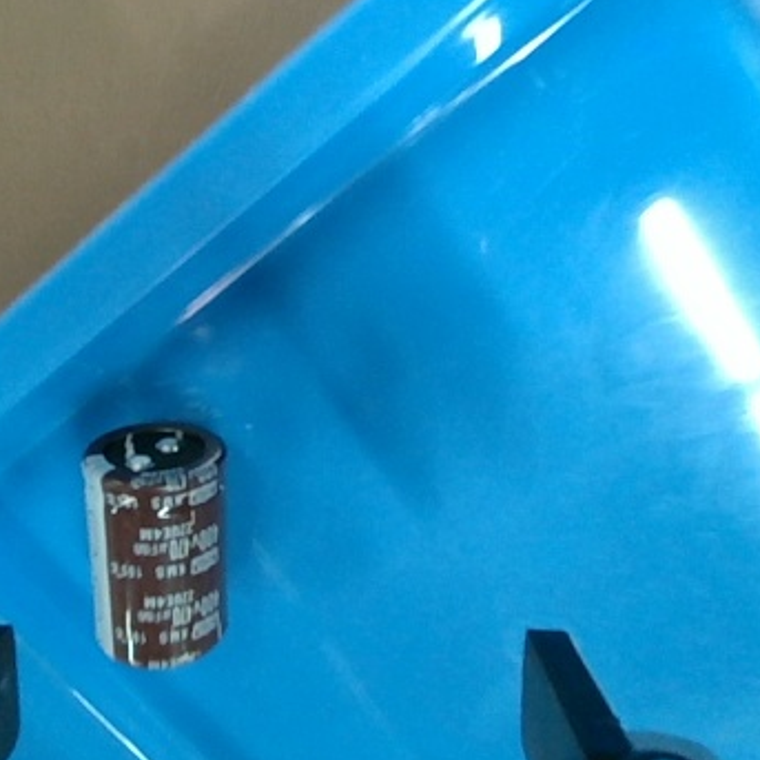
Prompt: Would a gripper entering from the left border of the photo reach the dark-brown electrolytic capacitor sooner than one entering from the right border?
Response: yes

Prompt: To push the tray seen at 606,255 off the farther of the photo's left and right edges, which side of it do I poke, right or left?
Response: right

